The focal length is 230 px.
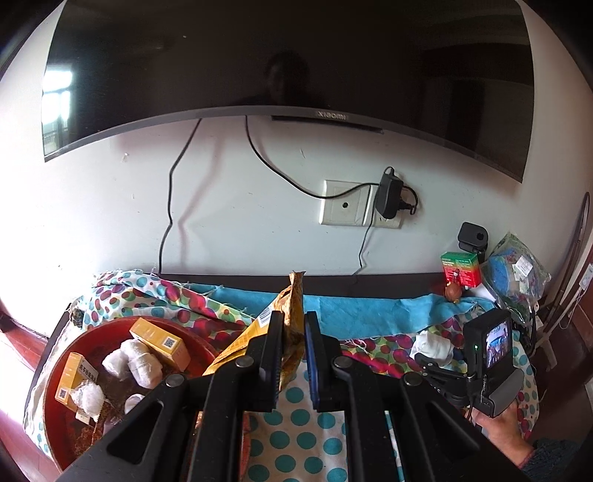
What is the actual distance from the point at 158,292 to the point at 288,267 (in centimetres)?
26.4

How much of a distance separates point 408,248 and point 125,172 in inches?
24.10

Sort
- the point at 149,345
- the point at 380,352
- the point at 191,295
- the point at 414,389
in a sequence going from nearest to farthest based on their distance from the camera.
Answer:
the point at 414,389, the point at 149,345, the point at 380,352, the point at 191,295

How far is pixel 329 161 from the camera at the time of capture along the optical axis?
355mm

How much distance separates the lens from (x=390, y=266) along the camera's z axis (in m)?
0.497

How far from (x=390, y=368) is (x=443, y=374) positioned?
0.299 feet

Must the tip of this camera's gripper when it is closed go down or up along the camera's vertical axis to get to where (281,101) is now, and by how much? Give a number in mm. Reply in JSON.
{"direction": "up", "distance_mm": 210}

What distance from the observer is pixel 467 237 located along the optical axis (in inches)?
16.42

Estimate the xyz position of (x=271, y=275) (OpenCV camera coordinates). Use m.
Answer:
(-0.044, 0.040, 0.477)

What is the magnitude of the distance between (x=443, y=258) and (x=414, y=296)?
5.31 inches

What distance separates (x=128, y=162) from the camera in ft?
1.010

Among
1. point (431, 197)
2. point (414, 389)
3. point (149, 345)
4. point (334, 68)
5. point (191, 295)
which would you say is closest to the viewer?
point (414, 389)

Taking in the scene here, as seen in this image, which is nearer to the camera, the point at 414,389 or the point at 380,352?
the point at 414,389

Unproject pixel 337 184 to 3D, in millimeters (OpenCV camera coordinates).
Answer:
(78, -125, 373)

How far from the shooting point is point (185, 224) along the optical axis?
394 mm

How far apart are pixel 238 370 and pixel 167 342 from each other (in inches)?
9.68

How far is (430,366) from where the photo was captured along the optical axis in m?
0.249

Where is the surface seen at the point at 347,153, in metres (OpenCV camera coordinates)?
(0.093, -0.174, 0.348)

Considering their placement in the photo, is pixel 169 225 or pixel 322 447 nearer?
pixel 322 447

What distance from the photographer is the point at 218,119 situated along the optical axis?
0.975ft

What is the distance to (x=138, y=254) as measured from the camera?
1.364ft

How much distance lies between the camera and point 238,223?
40.5cm

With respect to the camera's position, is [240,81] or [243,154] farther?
[243,154]

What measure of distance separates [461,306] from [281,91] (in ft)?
1.717

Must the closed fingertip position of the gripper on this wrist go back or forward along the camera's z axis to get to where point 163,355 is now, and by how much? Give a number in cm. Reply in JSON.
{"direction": "forward", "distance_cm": 11.6}

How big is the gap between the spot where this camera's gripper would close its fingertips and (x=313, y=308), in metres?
0.274

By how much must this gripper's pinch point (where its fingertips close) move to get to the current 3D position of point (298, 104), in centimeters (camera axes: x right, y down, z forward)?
(0.7, -20.8, 8.6)
